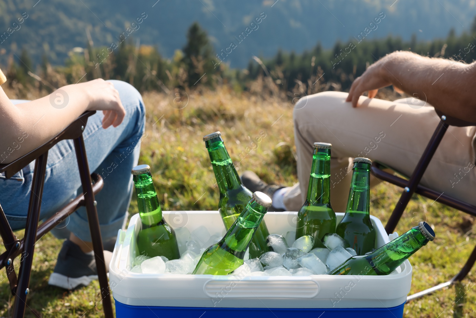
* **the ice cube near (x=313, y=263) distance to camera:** 29 inches.
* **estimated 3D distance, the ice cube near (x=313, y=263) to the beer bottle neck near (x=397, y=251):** 5 inches.
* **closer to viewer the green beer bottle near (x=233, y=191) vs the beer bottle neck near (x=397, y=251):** The beer bottle neck.
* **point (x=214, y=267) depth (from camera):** 28 inches.
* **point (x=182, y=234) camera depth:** 34 inches.
